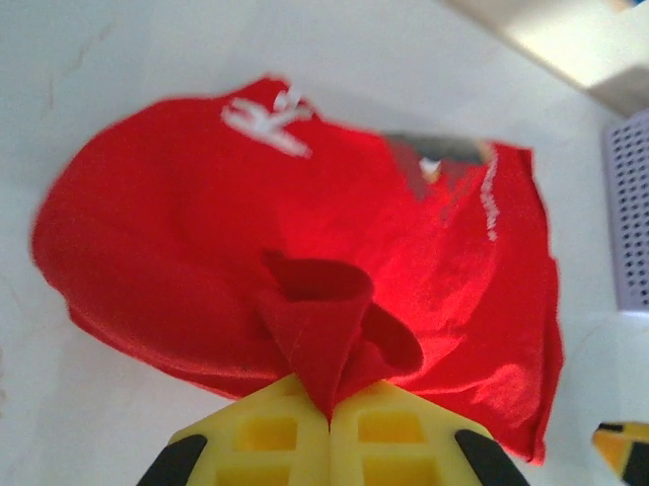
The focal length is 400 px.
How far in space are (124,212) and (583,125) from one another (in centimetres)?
69.5

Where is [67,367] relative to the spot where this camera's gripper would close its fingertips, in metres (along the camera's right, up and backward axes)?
(-0.173, -0.048, -0.169)

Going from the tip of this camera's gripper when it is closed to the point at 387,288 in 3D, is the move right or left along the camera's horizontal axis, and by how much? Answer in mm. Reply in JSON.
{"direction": "right", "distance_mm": 56}

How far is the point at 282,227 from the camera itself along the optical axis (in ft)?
1.070

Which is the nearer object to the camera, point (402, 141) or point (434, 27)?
point (402, 141)

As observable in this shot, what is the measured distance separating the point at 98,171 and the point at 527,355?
1.534 ft

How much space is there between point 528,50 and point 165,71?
532mm

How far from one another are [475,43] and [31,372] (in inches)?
23.69

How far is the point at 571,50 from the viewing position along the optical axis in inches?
23.05

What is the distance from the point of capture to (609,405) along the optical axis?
1.826ft

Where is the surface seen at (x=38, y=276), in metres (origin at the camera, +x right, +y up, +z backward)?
(-0.192, -0.023, -0.263)

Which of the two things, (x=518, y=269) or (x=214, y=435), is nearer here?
(x=214, y=435)

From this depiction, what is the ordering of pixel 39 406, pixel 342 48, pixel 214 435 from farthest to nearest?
pixel 342 48
pixel 39 406
pixel 214 435

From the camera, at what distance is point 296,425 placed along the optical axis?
0.232 feet

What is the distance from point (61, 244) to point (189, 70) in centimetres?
18.3

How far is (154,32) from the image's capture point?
12.92 inches

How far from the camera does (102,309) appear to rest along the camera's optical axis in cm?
22.0

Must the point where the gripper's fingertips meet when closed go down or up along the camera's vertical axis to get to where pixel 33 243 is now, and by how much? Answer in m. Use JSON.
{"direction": "up", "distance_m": 0.034}

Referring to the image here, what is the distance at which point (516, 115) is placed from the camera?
558 millimetres

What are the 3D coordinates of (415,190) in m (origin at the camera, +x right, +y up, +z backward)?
(0.093, 0.053, -0.412)

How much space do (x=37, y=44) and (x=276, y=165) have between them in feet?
0.628

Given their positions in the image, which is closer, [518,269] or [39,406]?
[39,406]

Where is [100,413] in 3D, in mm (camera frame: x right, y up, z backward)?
(-152, -116, -268)

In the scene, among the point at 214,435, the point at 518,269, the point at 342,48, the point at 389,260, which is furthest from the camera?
the point at 518,269

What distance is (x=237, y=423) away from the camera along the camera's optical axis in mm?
68

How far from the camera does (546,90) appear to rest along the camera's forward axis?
23.91 inches

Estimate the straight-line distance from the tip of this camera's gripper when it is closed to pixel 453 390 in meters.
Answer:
0.351
